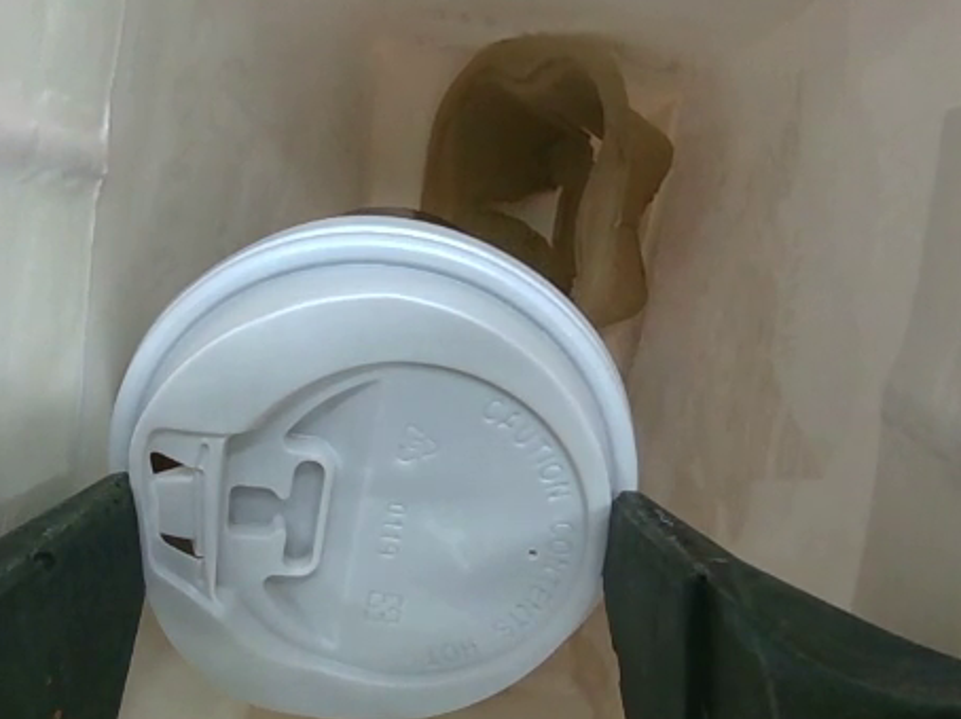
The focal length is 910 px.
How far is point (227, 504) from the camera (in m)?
0.140
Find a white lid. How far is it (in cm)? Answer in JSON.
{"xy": [371, 447], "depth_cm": 13.6}
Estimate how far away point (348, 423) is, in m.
0.135
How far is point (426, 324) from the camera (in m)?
0.126
